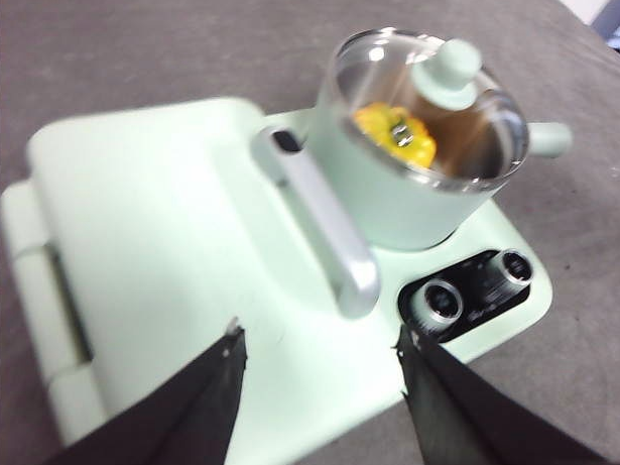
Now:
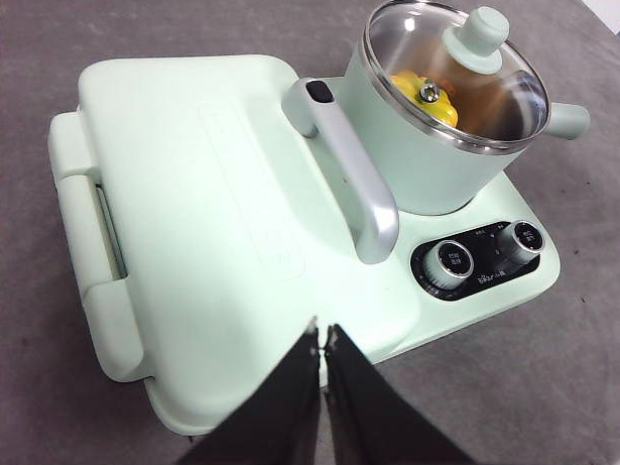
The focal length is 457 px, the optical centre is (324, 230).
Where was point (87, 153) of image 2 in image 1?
[41, 227]
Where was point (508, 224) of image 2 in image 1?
[496, 253]
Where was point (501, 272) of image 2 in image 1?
[492, 305]
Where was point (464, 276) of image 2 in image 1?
[453, 318]
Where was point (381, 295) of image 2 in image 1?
[366, 356]
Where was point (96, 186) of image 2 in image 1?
[54, 260]
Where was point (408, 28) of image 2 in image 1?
[376, 58]
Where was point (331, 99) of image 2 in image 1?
[299, 148]
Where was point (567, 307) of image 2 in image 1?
[561, 327]
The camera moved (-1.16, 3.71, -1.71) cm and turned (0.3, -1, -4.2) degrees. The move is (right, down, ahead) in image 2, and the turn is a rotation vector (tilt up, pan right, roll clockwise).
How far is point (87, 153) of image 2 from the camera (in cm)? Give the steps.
In image 1: (41, 227)
Lens distortion: small
Corrected for the turn = (41, 227) rotated by (-0.3, 1, 4.2) degrees = (53, 209)
Parallax in y = 209 - 153 = 56 px
Pixels from centre = 209 - 230 = -21 px
Depth = (focal length * move down - pixels from centre * move ahead) / parallax = (457 * 3.71 - (-21) * (-1.71)) / 56 = (1695.47 - 35.91) / 56 = 1659.56 / 56 = 29.6 cm
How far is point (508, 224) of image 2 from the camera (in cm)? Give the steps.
In image 1: (496, 253)
Lens distortion: small
Corrected for the turn = (496, 253) rotated by (-0.3, 1, 4.2) degrees = (503, 268)
Parallax in y = 268 - 224 = 44 px
Pixels from centre = 268 - 230 = 38 px
Depth = (focal length * move down - pixels from centre * move ahead) / parallax = (457 * 3.71 - 38 * (-1.71)) / 44 = (1695.47 - (-64.98)) / 44 = 1760.45 / 44 = 40.0 cm
